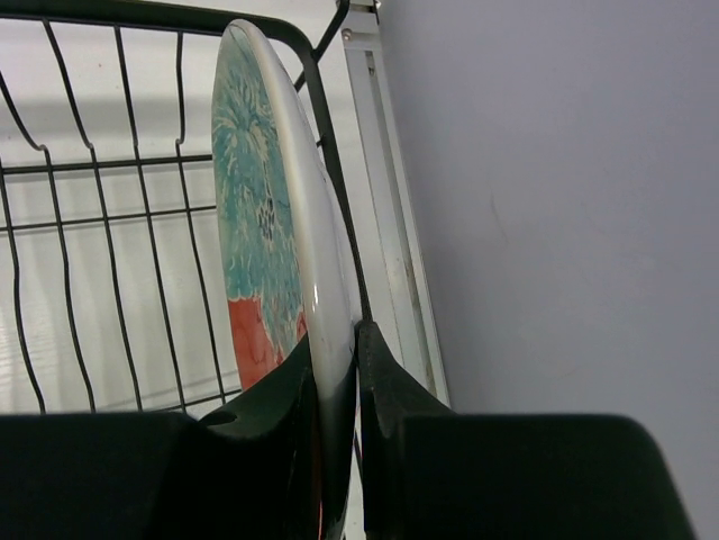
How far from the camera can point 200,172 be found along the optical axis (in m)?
0.340

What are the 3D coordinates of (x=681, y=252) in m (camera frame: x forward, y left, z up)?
(0.232, -0.169, 0.011)

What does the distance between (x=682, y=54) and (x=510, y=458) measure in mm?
266

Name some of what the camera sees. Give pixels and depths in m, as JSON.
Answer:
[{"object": "plate", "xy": [264, 224], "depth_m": 0.198}]

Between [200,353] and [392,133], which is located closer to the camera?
[200,353]

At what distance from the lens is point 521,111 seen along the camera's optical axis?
0.311 metres

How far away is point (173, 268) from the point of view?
32.4 centimetres

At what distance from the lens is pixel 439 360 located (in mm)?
436

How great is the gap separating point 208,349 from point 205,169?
0.450ft

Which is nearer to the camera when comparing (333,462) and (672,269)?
(333,462)

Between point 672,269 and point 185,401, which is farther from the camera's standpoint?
point 185,401

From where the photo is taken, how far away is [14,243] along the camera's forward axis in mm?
284

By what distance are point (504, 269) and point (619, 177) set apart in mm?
115

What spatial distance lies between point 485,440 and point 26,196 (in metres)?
0.353

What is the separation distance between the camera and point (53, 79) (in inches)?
12.05

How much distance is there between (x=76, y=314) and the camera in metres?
0.296

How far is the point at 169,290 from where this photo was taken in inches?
12.65

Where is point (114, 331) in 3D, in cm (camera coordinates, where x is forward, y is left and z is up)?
(30.4, 17.1, -4.0)
